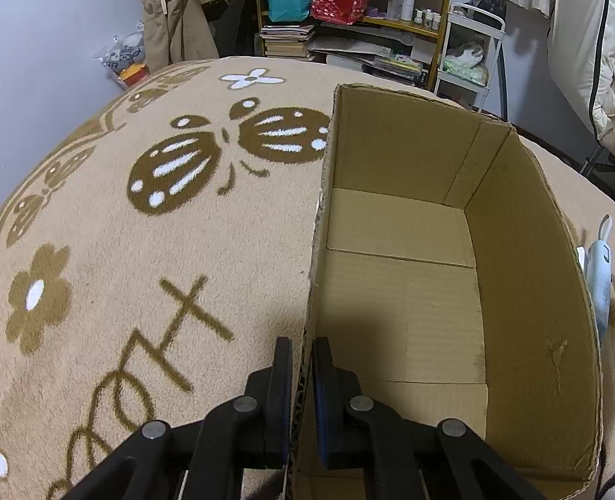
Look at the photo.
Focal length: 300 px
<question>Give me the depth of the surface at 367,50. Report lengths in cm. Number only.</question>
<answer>91.1</answer>
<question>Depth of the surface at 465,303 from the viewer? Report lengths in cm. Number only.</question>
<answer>21.2</answer>
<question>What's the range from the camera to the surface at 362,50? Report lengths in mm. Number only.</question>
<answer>914</answer>
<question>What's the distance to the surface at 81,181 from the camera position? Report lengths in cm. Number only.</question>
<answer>29.2</answer>
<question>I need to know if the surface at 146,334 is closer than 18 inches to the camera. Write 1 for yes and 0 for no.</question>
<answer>1</answer>
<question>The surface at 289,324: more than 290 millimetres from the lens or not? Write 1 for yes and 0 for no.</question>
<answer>0</answer>
